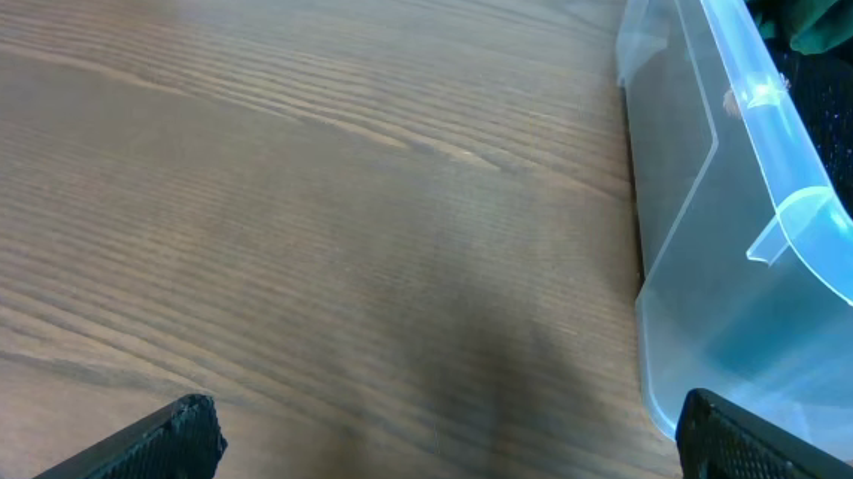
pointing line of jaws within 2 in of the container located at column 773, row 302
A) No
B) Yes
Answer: A) No
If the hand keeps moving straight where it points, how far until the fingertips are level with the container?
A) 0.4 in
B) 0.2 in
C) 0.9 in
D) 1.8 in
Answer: D) 1.8 in
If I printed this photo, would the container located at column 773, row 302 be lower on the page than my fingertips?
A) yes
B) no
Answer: B) no
